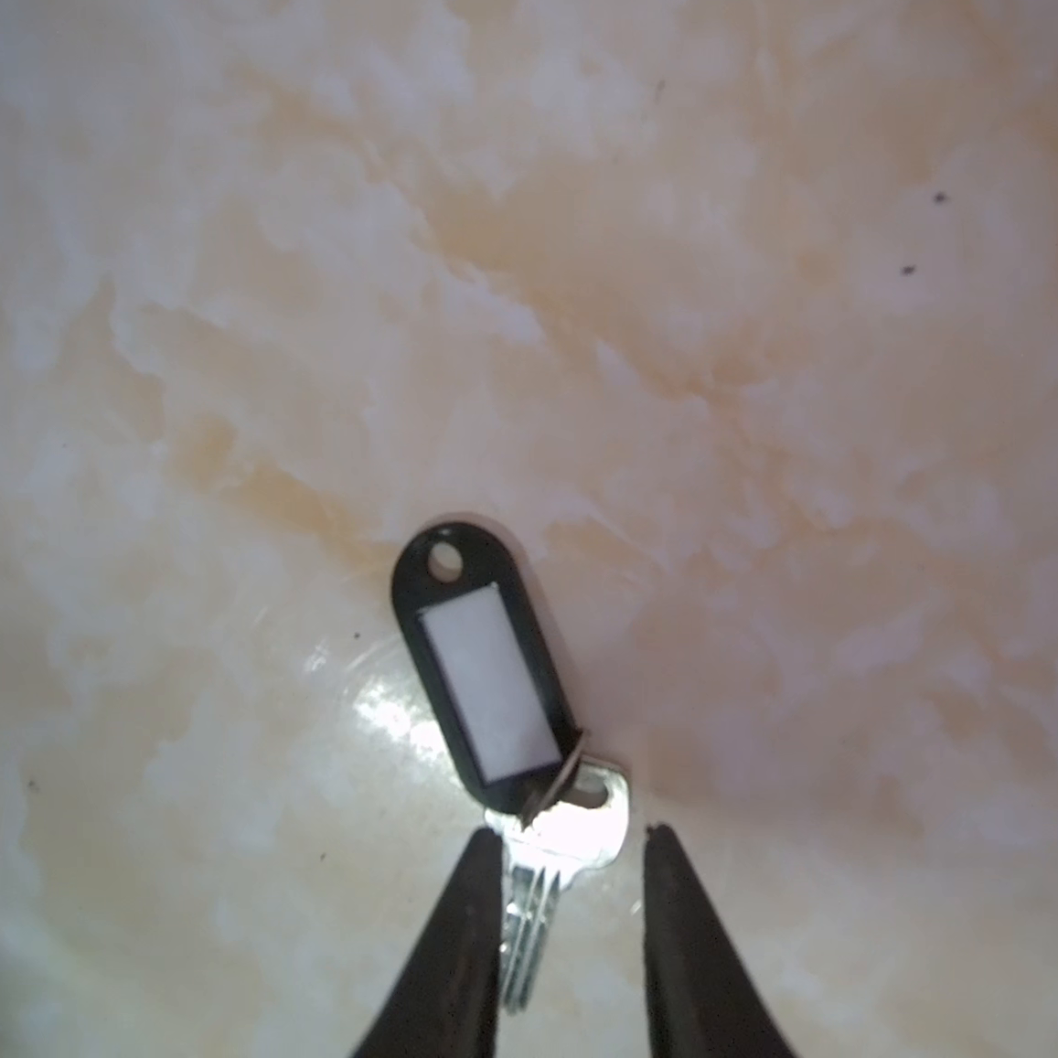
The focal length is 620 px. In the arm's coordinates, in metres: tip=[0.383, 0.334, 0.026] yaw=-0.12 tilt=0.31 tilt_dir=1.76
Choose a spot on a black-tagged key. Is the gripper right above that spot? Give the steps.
Black-tagged key: pixel (567, 843)
Going straight down, the gripper lands at: (570, 809)
Error right in the picture ≈ 0.000 m
Error up in the picture ≈ -0.006 m
Picture right, in the arm's axes = (cos(yaw), sin(yaw)) = (cos(-0.12), sin(-0.12)) = (0.993, -0.120)
Picture up, in the arm's axes = (-sin(yaw), cos(yaw)) = (0.120, 0.993)
Move = error right * picture right + error up * picture up = 0.000 * (0.993, -0.120) + (-0.006) * (0.120, 0.993) = (-0.001, -0.006) m
Target = tip + move = (0.383, 0.334) + (-0.001, -0.006) = (0.382, 0.328) m
Distance to move = sqrt((-0.001)^2 + (-0.006)^2) = 0.006 m
Lined up (within 0.02 m)? 0.006 < 0.02, so yes
